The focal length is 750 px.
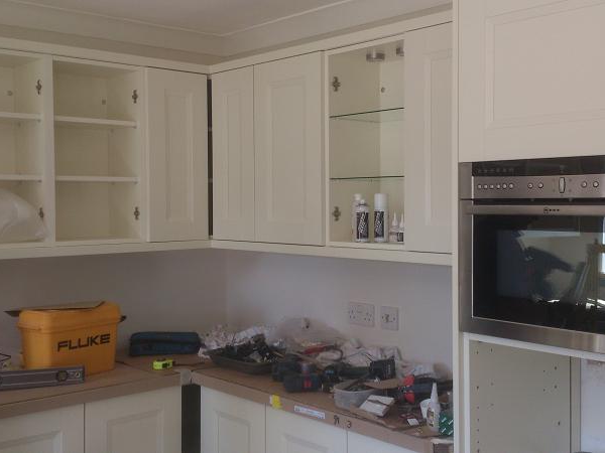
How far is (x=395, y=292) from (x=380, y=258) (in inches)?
19.7

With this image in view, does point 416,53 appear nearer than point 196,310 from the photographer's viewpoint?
Yes

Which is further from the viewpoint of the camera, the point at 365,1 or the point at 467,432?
the point at 365,1

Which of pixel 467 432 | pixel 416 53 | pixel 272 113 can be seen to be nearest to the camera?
pixel 467 432

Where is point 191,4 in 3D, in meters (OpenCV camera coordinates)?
(-0.47, -0.93, 3.16)

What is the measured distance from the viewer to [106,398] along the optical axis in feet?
9.65

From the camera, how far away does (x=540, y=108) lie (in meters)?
1.89

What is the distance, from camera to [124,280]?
366 centimetres

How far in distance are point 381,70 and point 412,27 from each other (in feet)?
1.34

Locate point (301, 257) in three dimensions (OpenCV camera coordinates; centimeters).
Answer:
(0, 15, 362)

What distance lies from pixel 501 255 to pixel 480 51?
55 cm

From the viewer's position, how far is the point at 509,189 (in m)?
1.97

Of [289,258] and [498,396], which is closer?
[498,396]

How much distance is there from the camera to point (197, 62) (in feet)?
12.7

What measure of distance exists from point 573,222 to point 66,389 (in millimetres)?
1973

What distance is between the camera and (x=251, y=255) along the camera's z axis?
3927mm

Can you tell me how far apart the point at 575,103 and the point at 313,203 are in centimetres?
130

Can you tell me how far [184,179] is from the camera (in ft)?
11.2

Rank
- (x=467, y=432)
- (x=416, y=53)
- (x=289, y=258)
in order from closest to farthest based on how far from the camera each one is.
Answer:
(x=467, y=432) → (x=416, y=53) → (x=289, y=258)

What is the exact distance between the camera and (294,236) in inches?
119

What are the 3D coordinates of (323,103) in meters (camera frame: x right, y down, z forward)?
(0.08, -0.48, 2.90)

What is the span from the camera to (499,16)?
77.6 inches

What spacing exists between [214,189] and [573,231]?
1944mm
